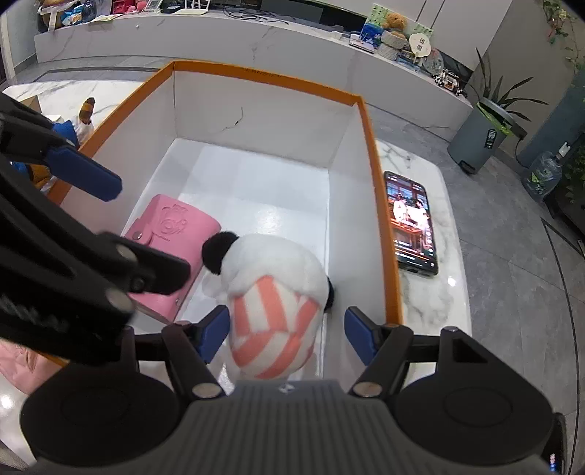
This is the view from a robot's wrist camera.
The spot at pixel (320, 241) and the spot at pixel (275, 150) differ in depth, and the closer of them is the spot at pixel (320, 241).
Of the spot at pixel (343, 315) and the spot at pixel (521, 209), the one farther from the camera is the spot at pixel (521, 209).
Of the two, the spot at pixel (215, 84) and the spot at pixel (379, 287), the one nearest the camera is the spot at pixel (379, 287).
